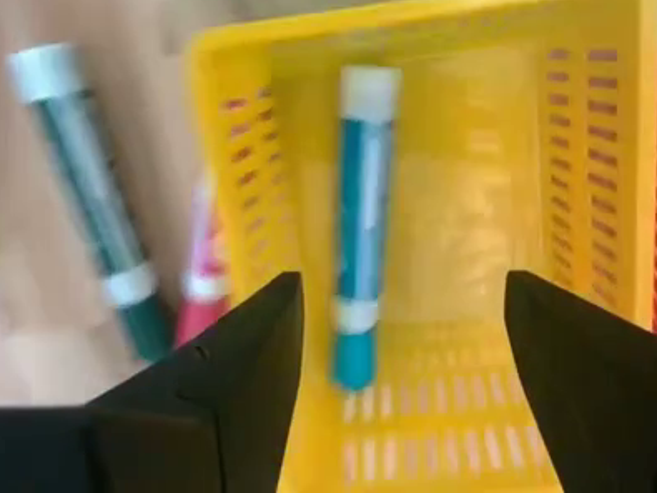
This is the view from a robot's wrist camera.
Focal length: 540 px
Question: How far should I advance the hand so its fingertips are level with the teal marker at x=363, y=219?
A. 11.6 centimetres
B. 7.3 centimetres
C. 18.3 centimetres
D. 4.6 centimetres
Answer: B

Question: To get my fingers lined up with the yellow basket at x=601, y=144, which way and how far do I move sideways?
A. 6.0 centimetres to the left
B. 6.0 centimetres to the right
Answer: B

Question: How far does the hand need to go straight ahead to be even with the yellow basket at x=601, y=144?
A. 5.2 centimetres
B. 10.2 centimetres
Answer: A

